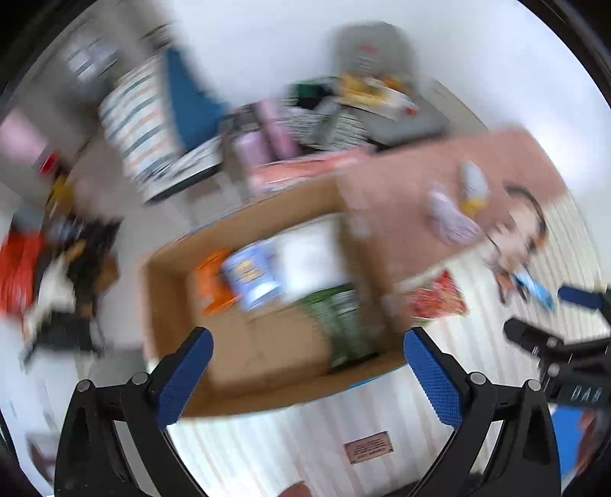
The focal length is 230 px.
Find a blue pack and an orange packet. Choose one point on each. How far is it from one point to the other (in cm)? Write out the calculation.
Blue pack: pixel (252, 275), depth ≈ 37.2 cm
Orange packet: pixel (214, 279), depth ≈ 36.2 cm
Gap in the image plane ≈ 6.4 cm
Depth gap = 37.2 − 36.2 = 1.0 cm
Total distance = √(gap in the image plane² + depth gap²) = √(6.4² + 1.0²) = 6.5 cm
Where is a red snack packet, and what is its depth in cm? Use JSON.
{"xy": [435, 298], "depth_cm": 33.0}
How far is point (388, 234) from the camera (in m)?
0.40
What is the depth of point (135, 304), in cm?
126.3
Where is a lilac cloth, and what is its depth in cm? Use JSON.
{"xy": [451, 218], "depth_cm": 35.1}
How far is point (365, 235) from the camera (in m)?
0.29
